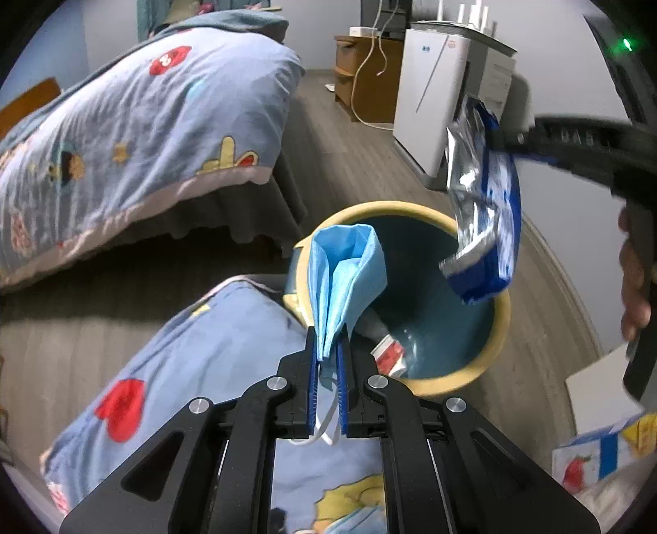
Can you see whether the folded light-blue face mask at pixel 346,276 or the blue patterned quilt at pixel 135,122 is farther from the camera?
the blue patterned quilt
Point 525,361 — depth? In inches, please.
17.7 inches
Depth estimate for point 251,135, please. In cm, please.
24.7 centimetres
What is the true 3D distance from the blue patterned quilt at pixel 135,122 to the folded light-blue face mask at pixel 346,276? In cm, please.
41.5 centimetres
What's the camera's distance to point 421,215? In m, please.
0.341 metres
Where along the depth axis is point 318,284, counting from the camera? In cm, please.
11.5 centimetres
